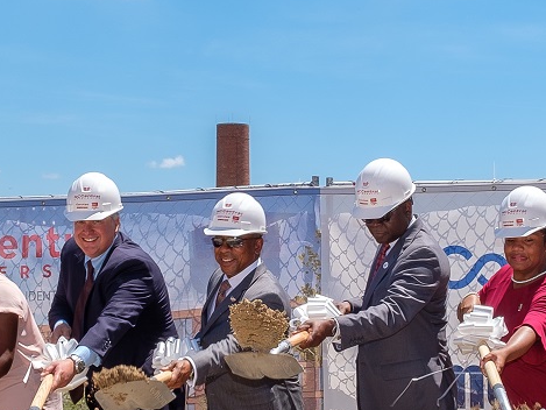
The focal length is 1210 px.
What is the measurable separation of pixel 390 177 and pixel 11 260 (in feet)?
8.98

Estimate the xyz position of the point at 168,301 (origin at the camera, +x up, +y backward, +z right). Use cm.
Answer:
(-42, -533, -46)

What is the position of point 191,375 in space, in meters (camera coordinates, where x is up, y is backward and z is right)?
(-0.66, -4.66, -0.31)

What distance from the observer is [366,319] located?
4585 mm

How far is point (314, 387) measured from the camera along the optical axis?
625cm

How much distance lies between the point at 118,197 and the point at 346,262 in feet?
4.59

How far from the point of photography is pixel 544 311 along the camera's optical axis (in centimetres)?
454

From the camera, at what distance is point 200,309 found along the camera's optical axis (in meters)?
6.55

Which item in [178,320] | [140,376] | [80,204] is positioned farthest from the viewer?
[178,320]

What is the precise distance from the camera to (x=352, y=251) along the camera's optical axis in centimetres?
626

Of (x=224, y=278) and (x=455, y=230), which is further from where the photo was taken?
(x=455, y=230)

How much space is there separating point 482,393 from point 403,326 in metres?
1.55

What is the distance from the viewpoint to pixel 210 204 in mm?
6459

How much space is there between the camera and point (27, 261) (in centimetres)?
676

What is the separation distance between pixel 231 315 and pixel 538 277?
1.21 metres

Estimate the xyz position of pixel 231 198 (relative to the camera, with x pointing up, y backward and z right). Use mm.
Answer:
(25, -5049, -171)

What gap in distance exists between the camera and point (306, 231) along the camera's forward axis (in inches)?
248

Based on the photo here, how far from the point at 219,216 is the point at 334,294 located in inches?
53.8

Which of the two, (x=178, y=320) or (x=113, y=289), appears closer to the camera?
(x=113, y=289)

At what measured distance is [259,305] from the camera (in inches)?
181

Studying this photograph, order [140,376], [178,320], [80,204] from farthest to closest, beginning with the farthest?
[178,320], [80,204], [140,376]

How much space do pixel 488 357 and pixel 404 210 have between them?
2.93ft

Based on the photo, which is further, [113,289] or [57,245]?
[57,245]
